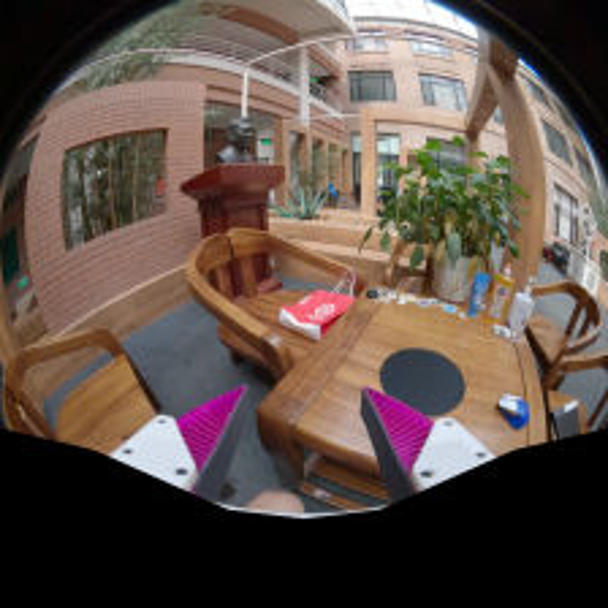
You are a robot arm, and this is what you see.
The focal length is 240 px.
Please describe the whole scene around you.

I'm facing a seating area with a wooden table and several wooden chairs, and a red and white bag is lying on one of them. The table holds a leafy potted plant, a few bottles, a round black mat and a small blue object. Behind it are a dark bust on a reddish-brown pedestal, brick walls and a multi-storey building with balconies.

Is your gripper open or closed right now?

My gripper is open.

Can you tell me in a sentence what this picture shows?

It shows a wooden table and chairs in a brick-walled courtyard, with my gripper's two fingers in the foreground.

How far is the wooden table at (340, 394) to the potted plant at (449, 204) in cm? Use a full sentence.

The 3D distance between the wooden table at (340, 394) and the potted plant at (449, 204) comes to 101 centimetres.

